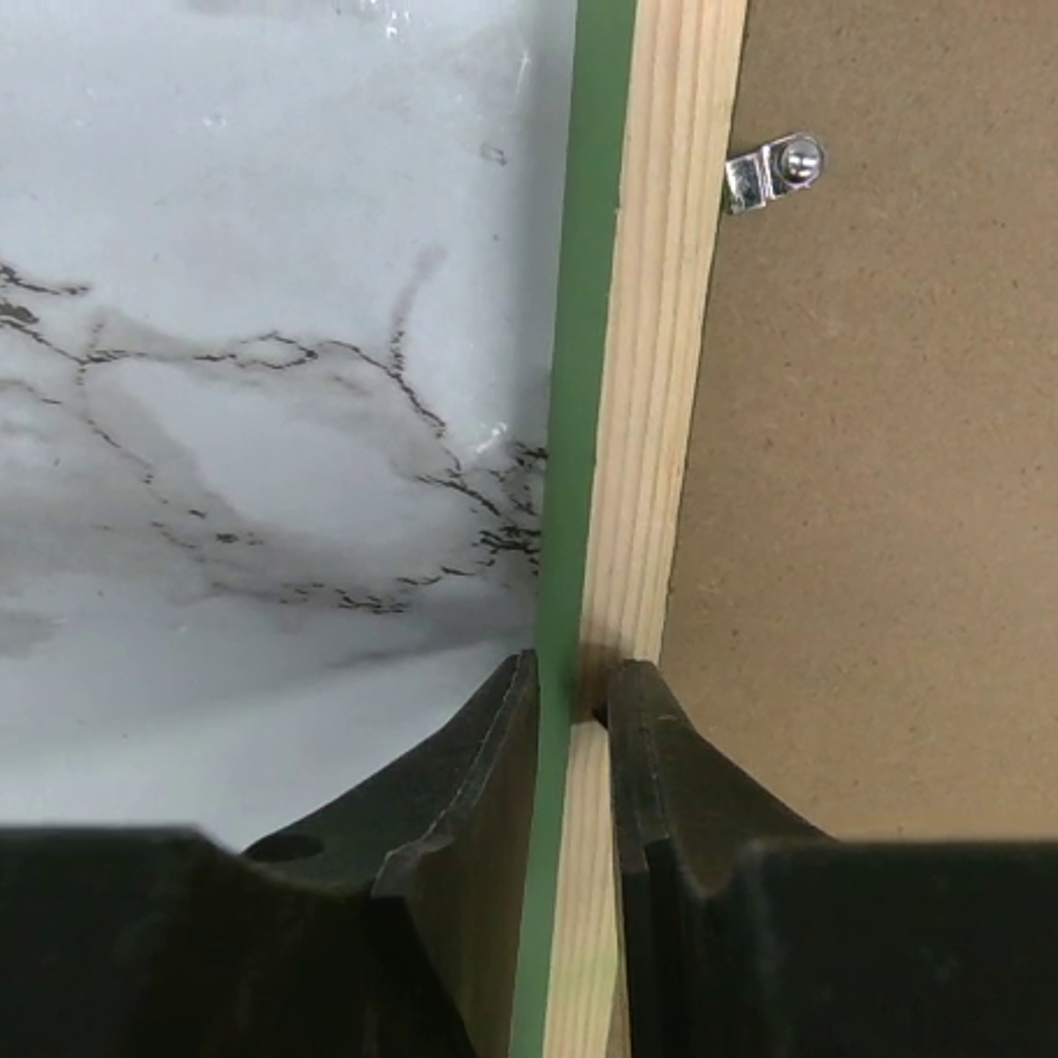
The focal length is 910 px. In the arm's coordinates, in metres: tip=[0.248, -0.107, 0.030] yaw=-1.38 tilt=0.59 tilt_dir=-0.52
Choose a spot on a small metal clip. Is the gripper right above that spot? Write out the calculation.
Small metal clip: pixel (785, 163)
Going straight down, the gripper lands at: (565, 663)
Error right in the image ≈ 0.042 m
Error up in the image ≈ 0.077 m
Image right, in the arm's axes = (cos(yaw), sin(yaw)) = (cos(-1.38), sin(-1.38)) = (0.190, -0.982)
Image up, in the arm's axes = (-sin(yaw), cos(yaw)) = (0.982, 0.190)
Move = error right * image right + error up * image up = 0.042 * (0.190, -0.982) + 0.077 * (0.982, 0.190) = (0.084, -0.027) m
Target = tip + move = (0.248, -0.107) + (0.084, -0.027) = (0.332, -0.134) m
Distance to move = sqrt(0.084^2 + (-0.027)^2) = 0.088 m
Lined up (within 0.02 m)? 0.088 >= 0.02, so no
